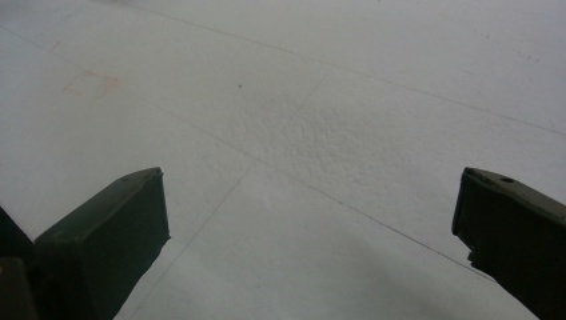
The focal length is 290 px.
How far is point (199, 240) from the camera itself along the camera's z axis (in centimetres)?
15.3

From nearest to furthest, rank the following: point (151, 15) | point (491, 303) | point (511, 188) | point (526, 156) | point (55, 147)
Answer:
1. point (511, 188)
2. point (491, 303)
3. point (526, 156)
4. point (55, 147)
5. point (151, 15)

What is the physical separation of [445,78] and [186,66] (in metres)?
0.194

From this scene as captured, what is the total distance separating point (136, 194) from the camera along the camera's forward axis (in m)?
0.074

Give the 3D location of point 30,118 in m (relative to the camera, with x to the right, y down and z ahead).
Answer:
(-0.199, -0.033, 0.227)

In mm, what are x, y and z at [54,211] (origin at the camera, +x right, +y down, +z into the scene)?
(-139, 31, 175)

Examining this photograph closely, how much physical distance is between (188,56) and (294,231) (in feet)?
0.580

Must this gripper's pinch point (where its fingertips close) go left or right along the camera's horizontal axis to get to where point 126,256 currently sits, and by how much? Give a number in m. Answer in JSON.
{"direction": "left", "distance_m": 0.046}

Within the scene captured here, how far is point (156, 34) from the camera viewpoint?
27.1 centimetres

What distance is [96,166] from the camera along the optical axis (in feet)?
0.625

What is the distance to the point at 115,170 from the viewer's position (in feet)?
0.612

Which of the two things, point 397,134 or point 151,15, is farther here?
point 151,15

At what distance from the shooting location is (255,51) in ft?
0.770

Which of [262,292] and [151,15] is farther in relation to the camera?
[151,15]

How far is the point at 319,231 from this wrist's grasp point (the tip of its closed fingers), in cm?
4.8

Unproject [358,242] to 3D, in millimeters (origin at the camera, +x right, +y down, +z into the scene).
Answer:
(37, 41, 143)

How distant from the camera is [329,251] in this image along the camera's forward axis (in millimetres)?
142

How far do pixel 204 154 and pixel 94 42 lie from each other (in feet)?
0.649

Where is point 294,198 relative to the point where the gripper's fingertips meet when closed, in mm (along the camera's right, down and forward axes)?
(-2, 15, 47)

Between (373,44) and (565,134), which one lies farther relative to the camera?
(373,44)

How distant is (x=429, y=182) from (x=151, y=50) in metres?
0.246

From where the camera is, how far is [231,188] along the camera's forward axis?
16.8 cm

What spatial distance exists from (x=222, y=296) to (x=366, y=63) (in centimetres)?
17.8

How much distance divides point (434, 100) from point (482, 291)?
11.2 cm

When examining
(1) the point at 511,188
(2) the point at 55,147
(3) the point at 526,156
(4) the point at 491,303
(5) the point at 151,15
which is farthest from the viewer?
(5) the point at 151,15

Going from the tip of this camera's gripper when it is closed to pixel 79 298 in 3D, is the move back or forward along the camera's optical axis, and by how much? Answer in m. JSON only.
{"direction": "back", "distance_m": 0.057}

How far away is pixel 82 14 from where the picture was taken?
31.4 centimetres
